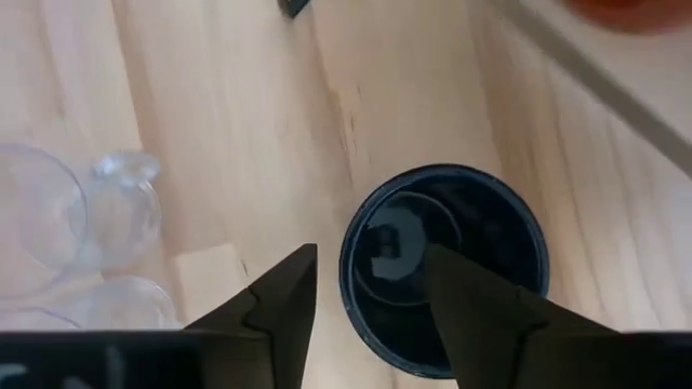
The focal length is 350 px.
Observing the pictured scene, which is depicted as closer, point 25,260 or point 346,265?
point 346,265

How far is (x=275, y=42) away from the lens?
10.04 inches

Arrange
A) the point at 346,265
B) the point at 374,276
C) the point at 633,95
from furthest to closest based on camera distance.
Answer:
the point at 374,276
the point at 346,265
the point at 633,95

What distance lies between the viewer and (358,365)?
24.8 cm

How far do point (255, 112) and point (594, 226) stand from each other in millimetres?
267

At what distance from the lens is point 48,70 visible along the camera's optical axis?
0.25m

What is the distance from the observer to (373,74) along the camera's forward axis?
261mm

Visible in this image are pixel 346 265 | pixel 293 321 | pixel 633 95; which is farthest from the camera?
pixel 346 265

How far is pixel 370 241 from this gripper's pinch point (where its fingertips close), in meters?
0.13

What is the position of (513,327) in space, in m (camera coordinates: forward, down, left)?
(0.064, 0.024, -0.031)

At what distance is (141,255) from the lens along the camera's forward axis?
0.811 ft

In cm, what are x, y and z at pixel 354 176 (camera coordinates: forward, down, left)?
(25.2, -1.4, -0.7)

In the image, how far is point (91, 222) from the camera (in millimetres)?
247

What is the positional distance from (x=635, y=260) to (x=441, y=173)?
20.9 centimetres

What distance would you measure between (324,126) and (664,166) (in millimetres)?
264

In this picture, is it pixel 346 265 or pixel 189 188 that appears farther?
pixel 189 188

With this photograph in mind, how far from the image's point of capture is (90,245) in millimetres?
246

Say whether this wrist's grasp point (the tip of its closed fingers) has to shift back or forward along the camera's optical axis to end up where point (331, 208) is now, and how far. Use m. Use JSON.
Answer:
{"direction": "forward", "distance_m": 0.141}

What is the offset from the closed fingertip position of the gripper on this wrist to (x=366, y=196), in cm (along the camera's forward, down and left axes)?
(14.2, -1.9, -0.5)

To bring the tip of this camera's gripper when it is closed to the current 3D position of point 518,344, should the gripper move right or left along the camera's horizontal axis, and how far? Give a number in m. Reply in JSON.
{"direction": "right", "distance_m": 0.021}

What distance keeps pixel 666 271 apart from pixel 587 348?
30.9cm

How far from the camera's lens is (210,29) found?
0.826ft

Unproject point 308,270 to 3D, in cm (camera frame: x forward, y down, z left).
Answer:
(8.6, 1.8, 0.9)

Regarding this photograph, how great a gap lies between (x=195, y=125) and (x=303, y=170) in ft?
0.28

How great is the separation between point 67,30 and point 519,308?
1.072 ft

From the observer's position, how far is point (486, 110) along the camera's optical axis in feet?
0.85

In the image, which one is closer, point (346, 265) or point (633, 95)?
point (633, 95)
